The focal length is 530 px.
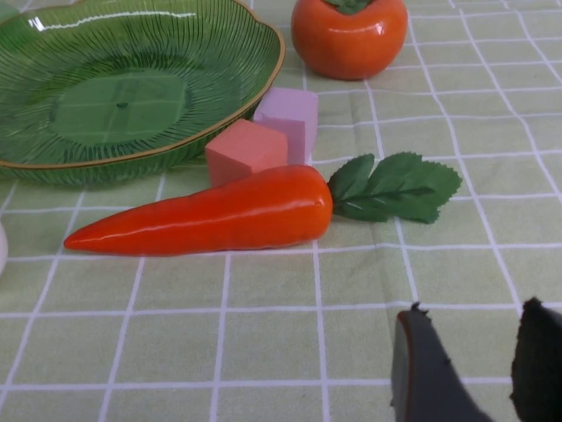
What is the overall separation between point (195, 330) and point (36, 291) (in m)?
0.092

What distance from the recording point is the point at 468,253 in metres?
0.286

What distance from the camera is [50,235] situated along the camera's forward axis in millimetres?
310

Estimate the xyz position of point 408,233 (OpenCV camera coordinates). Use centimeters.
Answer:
(7.1, 1.3, 29.8)

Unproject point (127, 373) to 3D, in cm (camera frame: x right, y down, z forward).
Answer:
(-7.0, 7.5, 24.2)

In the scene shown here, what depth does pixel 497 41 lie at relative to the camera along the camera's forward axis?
0.454 meters

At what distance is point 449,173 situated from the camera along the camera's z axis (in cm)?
26.1

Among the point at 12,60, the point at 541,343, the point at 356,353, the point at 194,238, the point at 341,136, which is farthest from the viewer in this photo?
the point at 12,60

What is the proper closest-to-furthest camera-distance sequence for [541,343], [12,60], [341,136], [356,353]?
[541,343], [356,353], [341,136], [12,60]

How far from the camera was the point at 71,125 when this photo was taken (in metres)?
0.390

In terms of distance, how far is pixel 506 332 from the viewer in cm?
24.9

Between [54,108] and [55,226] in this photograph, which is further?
[54,108]

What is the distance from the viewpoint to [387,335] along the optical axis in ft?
0.821

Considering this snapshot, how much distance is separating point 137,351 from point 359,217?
0.443ft

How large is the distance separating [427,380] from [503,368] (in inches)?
6.82

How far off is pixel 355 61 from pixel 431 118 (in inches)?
2.78

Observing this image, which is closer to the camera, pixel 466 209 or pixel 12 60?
pixel 466 209

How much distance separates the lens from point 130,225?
284 millimetres

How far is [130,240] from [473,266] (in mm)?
181

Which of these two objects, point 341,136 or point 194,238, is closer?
point 194,238

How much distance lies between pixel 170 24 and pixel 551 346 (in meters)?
0.430

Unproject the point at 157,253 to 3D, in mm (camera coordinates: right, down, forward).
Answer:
(-68, 23, 288)

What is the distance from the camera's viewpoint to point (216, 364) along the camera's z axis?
9.57 inches
